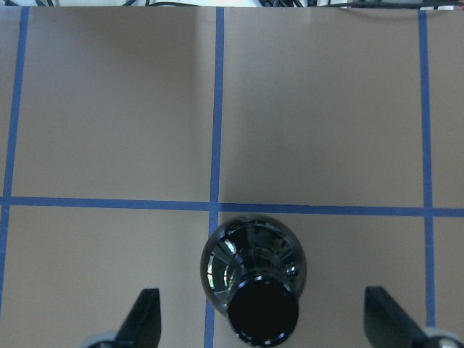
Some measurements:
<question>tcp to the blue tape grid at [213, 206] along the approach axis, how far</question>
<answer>8.7 in</answer>
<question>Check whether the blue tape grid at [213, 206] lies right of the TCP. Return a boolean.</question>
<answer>False</answer>
